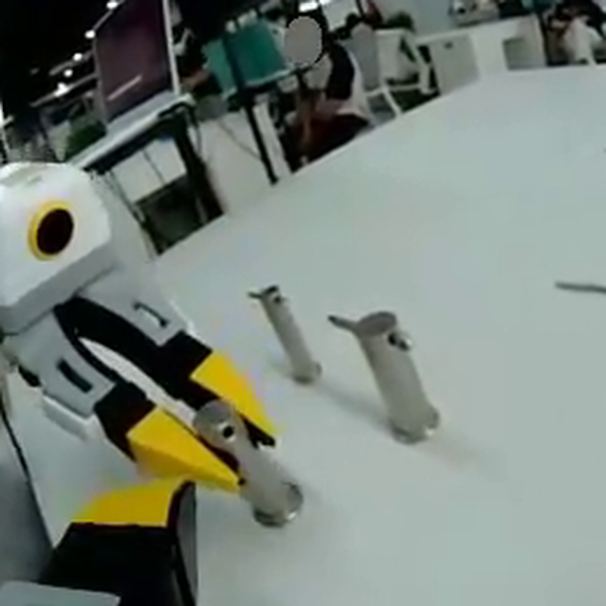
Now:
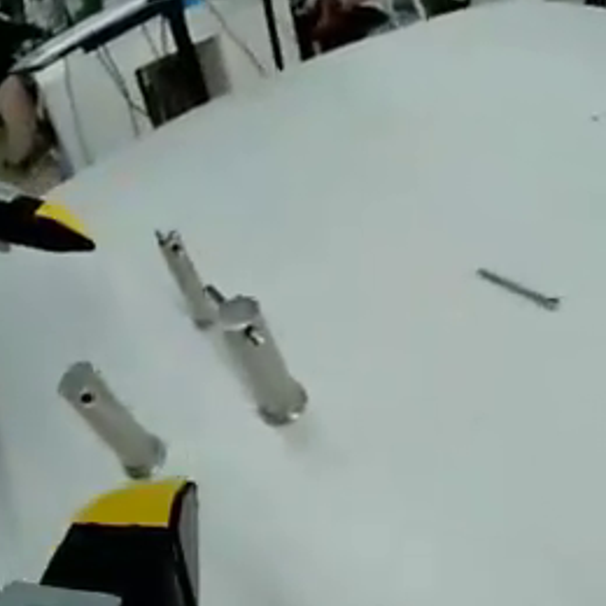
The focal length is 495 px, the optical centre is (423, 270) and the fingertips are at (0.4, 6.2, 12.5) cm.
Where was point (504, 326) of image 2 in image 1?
[593, 322]
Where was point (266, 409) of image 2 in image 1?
[402, 428]
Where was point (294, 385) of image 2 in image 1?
[426, 404]
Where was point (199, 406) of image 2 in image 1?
[324, 443]
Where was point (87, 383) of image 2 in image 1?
[226, 416]
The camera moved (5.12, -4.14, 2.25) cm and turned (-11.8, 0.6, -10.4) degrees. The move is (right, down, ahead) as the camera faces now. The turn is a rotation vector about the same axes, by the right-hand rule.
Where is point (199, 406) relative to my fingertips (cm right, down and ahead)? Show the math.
Match in image 1: (324, 443)
Lens distortion: too large to triangulate
Depth by eye ≈ 23.0 cm
Right of the camera ≈ -11.6 cm
Down from the camera ≈ 7.1 cm
From the fingertips = (right, down, depth) − fingertips = (-11.6, 7.1, 23.0) − (0.4, 6.2, 12.5) = (-12.0, 0.9, 10.5) cm
Between the fingers? no
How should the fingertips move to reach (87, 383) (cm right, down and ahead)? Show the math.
Match in image 1: (226, 416)
Lens distortion: too large to triangulate
Depth by eye ≈ 16.3 cm
Right of the camera ≈ -13.7 cm
Down from the camera ≈ 4.6 cm
From the fingertips = (right, down, depth) − fingertips = (-13.7, 4.6, 16.3) − (0.4, 6.2, 12.5) = (-14.1, -1.6, 3.8) cm
Between the fingers? no
